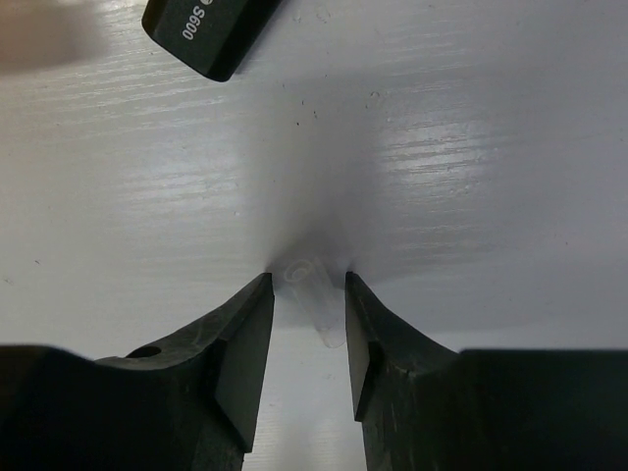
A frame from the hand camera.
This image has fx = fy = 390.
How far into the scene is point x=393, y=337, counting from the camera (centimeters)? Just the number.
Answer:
8.5
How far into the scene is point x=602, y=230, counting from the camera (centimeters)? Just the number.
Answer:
13.3
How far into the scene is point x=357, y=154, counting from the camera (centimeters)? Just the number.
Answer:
11.8
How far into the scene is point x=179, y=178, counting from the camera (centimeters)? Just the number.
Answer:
12.4
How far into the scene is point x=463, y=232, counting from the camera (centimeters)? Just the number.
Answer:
13.4
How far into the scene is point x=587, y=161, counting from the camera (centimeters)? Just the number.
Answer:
11.8
